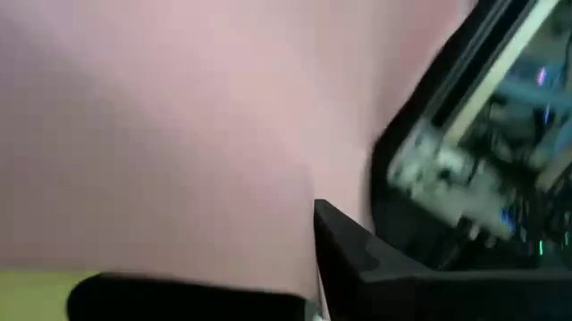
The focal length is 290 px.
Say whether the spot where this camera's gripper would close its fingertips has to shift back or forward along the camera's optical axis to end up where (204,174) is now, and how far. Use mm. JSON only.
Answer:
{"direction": "forward", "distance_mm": 32}

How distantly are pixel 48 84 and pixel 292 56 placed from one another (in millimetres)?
97

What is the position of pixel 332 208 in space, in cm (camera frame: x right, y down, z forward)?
(1.5, 1.5, 9.5)

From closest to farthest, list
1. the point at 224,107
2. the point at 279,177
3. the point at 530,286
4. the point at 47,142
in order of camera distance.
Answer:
the point at 530,286 → the point at 47,142 → the point at 224,107 → the point at 279,177

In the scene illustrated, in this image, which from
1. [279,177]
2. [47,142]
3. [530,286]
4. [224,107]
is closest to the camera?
[530,286]

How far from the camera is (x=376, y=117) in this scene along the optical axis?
20.7cm

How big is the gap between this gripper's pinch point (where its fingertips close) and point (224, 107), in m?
0.062

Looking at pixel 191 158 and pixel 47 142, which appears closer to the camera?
pixel 47 142

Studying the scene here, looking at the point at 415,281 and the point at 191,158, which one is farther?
the point at 191,158

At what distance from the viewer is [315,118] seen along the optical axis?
0.170m

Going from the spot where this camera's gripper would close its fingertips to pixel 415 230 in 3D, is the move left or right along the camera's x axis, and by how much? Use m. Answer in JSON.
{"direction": "right", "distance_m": 0.082}

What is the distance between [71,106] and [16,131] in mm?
17

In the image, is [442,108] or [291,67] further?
[442,108]

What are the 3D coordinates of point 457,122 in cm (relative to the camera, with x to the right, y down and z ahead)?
(13.0, -3.0, 22.1)

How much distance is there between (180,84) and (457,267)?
193 millimetres

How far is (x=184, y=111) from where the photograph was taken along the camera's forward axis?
0.397ft

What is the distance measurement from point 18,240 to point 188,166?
0.217 feet

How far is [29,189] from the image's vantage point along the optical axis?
100mm

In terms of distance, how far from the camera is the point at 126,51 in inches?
3.83

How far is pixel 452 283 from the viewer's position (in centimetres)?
3.3

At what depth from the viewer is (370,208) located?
0.763ft

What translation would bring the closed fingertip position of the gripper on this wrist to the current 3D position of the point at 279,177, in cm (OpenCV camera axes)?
(-1.5, -0.9, 6.4)

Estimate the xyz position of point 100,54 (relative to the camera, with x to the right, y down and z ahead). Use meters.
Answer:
(-0.061, -0.035, 0.093)

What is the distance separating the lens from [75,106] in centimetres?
9.6

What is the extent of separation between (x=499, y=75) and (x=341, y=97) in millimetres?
128

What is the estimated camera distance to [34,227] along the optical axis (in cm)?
10.8

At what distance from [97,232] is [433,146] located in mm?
224
